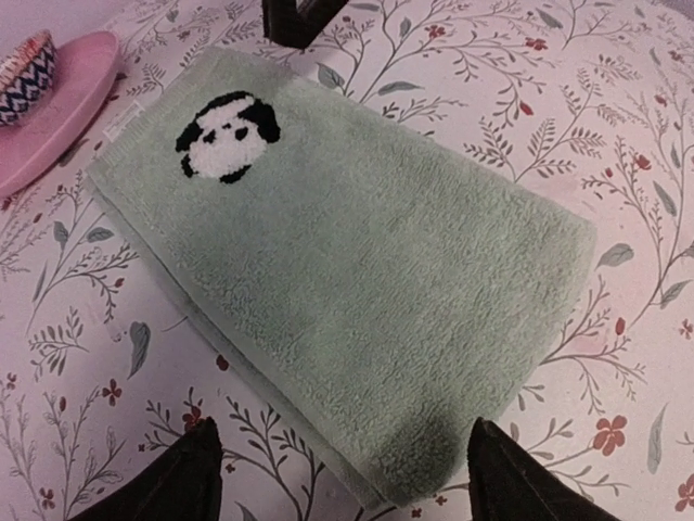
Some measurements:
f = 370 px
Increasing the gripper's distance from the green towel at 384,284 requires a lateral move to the left.
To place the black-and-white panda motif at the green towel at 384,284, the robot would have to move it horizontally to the right in the image.
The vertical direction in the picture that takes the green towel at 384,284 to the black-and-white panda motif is up.
